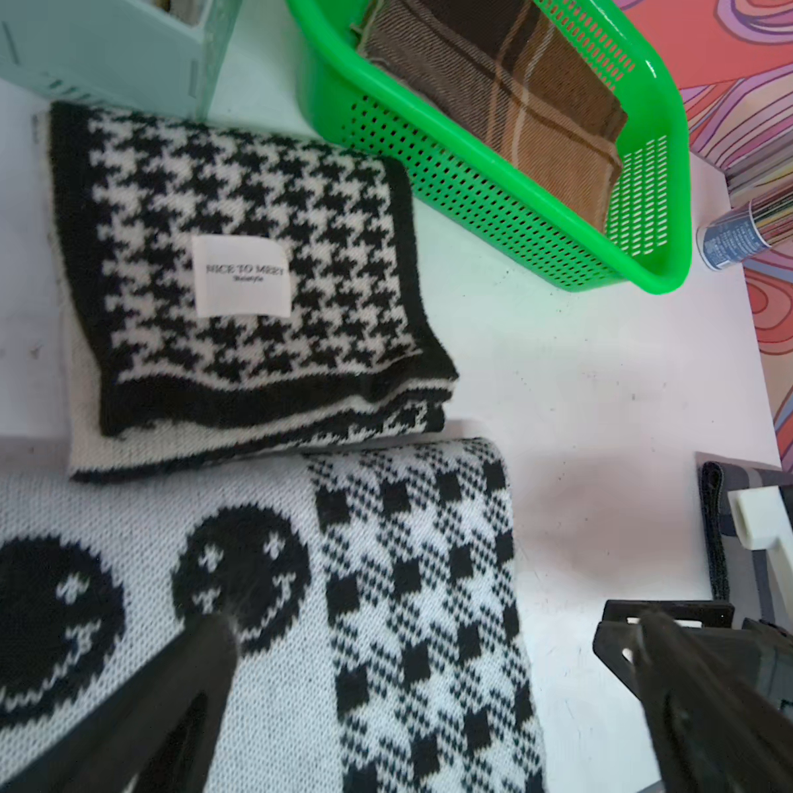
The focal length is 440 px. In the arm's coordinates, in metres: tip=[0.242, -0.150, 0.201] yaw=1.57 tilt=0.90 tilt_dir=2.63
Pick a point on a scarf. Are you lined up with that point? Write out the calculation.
Scarf: pixel (516, 88)
Going straight down, the gripper lands at: (270, 578)
Gap right in the picture ~ 0.178 m
Gap up in the picture ~ 0.377 m
Picture right, in the arm's axes = (cos(yaw), sin(yaw)) = (cos(1.57), sin(1.57)) = (0.001, 1.000)
Picture up, in the arm's axes = (-sin(yaw), cos(yaw)) = (-1.000, 0.001)
Move = gap right * picture right + gap up * picture up = 0.178 * (0.001, 1.000) + 0.377 * (-1.000, 0.001) = (-0.377, 0.178) m
Goal = tip + move = (0.242, -0.150) + (-0.377, 0.178) = (-0.135, 0.028) m
Length of the move = sqrt((-0.377)**2 + 0.178**2) = 0.417 m
Lined up (within 0.02 m)? 0.417 >= 0.02, so no
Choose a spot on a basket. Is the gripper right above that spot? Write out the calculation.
Basket: pixel (481, 199)
Going straight down, the gripper lands at: (270, 578)
Gap right in the picture ~ 0.130 m
Gap up in the picture ~ 0.246 m
Picture right, in the arm's axes = (cos(yaw), sin(yaw)) = (cos(1.57), sin(1.57)) = (0.001, 1.000)
Picture up, in the arm's axes = (-sin(yaw), cos(yaw)) = (-1.000, 0.001)
Move = gap right * picture right + gap up * picture up = 0.130 * (0.001, 1.000) + 0.246 * (-1.000, 0.001) = (-0.246, 0.130) m
Goal = tip + move = (0.242, -0.150) + (-0.246, 0.130) = (-0.004, -0.020) m
Length of the move = sqrt((-0.246)**2 + 0.130**2) = 0.278 m
Lined up (within 0.02 m)? 0.278 >= 0.02, so no
